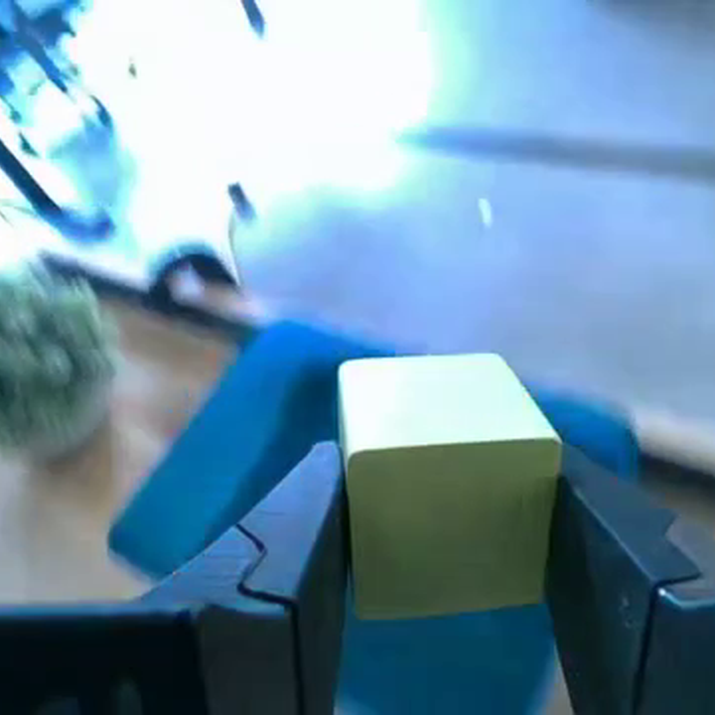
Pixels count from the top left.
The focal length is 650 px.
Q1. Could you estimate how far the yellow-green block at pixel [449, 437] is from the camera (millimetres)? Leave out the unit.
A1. 88

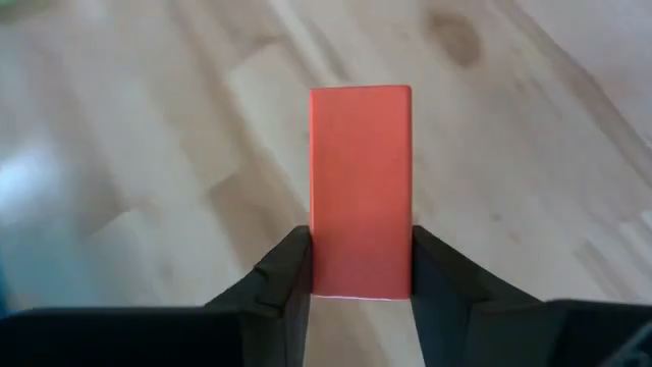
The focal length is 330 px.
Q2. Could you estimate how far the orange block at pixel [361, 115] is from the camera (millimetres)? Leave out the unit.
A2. 95

